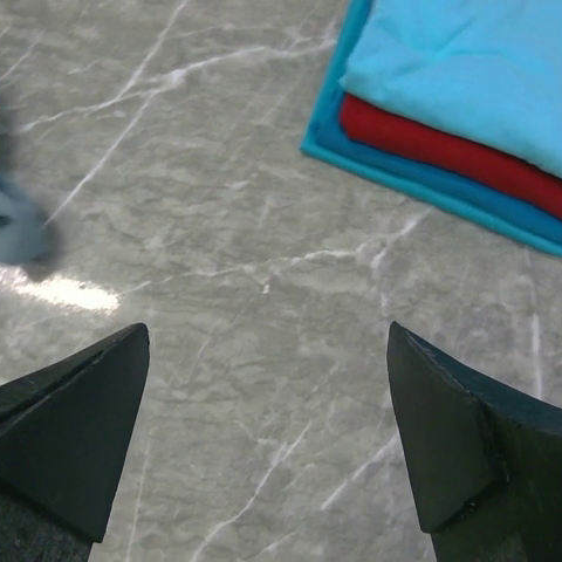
(1) Would the cloth located at (526, 79) be too far for the gripper if its fingertips can move just 8.6 inches?
Solution: yes
(2) Which lateral direction should the end effector move to get clear of the fabric located at (515, 227)?
Solution: left
(3) do the fingertips overshoot the fabric located at (515, 227) when the gripper goes 19 inches forward?
Solution: yes
(4) Image-space vertical direction of the fabric located at (515, 227) relative to the cloth located at (526, 79): up or down?
Solution: down
